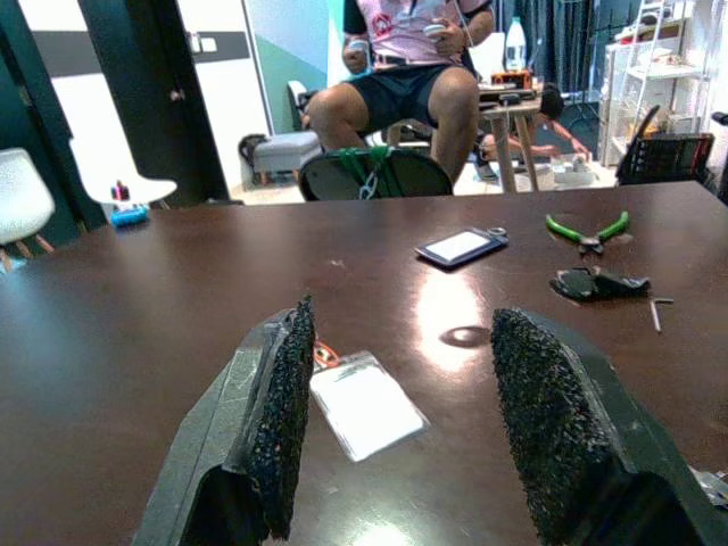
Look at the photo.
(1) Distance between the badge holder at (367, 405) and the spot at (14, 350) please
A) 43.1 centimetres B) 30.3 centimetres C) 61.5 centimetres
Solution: A
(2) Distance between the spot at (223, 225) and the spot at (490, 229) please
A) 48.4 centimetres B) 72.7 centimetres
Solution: A
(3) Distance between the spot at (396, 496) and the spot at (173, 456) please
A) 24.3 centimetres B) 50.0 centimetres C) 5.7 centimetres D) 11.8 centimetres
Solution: A
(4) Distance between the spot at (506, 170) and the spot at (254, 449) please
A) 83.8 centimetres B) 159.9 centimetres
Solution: B
